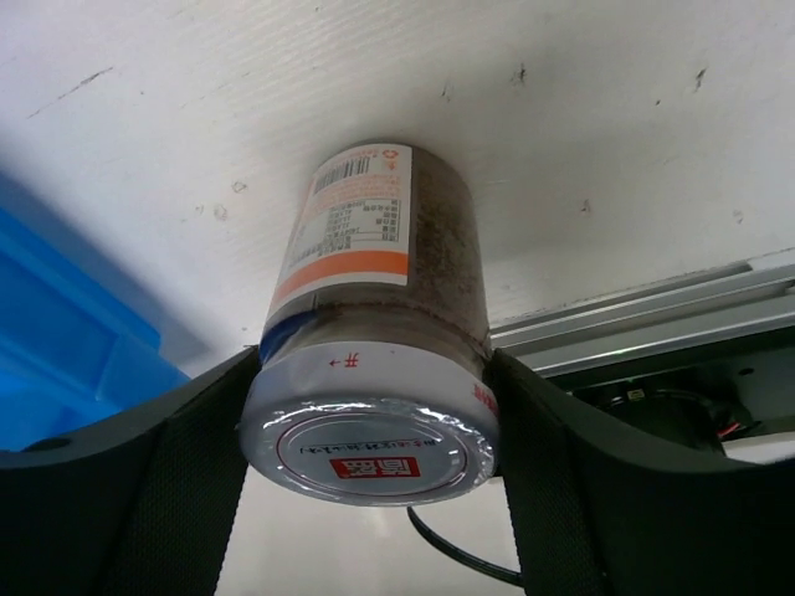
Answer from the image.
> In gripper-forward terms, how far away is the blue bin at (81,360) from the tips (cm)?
1.2 cm.
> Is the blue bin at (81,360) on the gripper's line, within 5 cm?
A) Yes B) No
B)
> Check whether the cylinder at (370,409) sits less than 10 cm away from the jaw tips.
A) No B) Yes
B)
